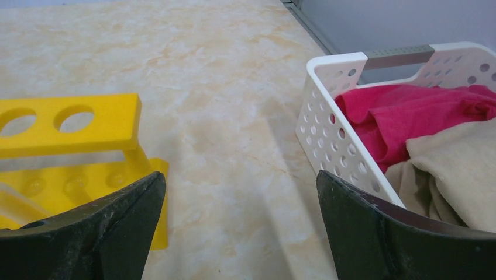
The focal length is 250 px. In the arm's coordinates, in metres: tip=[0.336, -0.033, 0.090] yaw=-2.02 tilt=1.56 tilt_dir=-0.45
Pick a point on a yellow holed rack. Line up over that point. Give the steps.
Yellow holed rack: at (44, 192)
Where the gripper would land: (237, 226)
Gap right in the image ≈ -0.155 m
Gap up in the image ≈ 0.017 m
Image right, in the arm's axes = (cos(yaw), sin(yaw)) = (cos(-2.02), sin(-2.02)) = (-0.434, -0.901)
Image up, in the arm's axes = (-sin(yaw), cos(yaw)) = (0.901, -0.434)
Move = gap right × image right + gap up × image up = -0.155 × (-0.434, -0.901) + 0.017 × (0.901, -0.434) = (0.083, 0.132) m
Goal = tip + move = (0.336, -0.033) + (0.083, 0.132) = (0.419, 0.099) m
Distance to move = √(0.083² + 0.132²) = 0.156 m
Lined up before moving (within 0.02 m)? 0.156 ≥ 0.02, so no
